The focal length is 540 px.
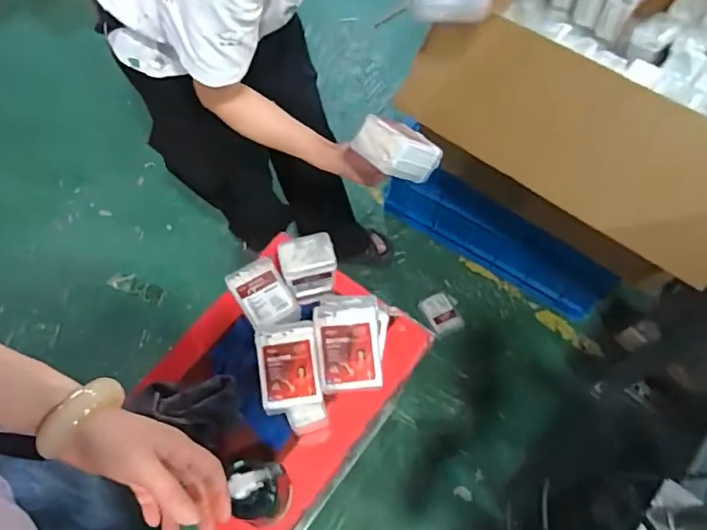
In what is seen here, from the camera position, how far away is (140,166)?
1528 millimetres

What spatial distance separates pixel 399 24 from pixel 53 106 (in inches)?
45.65

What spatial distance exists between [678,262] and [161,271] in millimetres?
1164

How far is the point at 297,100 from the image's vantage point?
1.072m

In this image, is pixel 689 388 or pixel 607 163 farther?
pixel 689 388

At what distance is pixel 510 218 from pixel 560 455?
1.792ft

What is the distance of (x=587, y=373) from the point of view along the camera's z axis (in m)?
1.301

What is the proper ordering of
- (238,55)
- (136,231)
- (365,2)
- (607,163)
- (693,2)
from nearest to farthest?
1. (238,55)
2. (607,163)
3. (693,2)
4. (136,231)
5. (365,2)

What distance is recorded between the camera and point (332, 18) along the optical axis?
1830 mm

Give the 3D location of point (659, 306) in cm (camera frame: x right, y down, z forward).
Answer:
(68.8, 9.5, 127.8)

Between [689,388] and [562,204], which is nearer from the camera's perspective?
[562,204]

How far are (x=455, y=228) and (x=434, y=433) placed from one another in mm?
517

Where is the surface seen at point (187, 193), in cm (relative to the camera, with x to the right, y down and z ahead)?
(-47.9, -20.8, 151.8)

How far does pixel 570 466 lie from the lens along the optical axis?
1.216 meters

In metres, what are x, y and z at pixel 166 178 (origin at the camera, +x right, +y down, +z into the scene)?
(-0.542, -0.251, 1.516)

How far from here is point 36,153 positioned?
5.361ft

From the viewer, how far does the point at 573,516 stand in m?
1.173

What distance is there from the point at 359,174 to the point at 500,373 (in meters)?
0.753

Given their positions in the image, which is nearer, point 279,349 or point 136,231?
point 279,349

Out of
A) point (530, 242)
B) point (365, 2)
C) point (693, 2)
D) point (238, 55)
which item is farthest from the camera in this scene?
point (365, 2)

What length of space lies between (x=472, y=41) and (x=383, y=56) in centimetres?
101.2

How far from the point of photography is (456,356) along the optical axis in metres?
1.318

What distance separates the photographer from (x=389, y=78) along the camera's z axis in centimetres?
178.1
